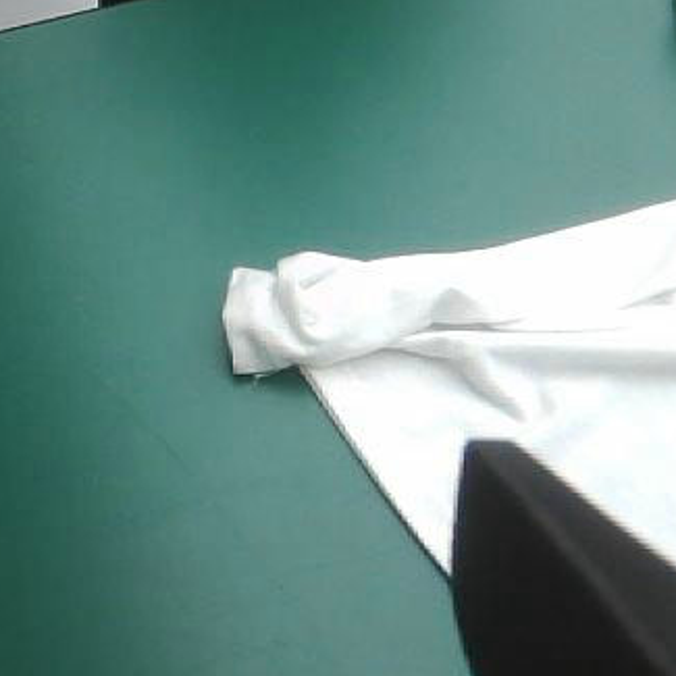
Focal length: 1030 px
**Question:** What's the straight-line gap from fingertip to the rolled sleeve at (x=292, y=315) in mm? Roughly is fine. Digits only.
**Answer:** 397

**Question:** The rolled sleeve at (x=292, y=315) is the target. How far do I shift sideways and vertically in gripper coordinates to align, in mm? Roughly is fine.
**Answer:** right 52, down 144

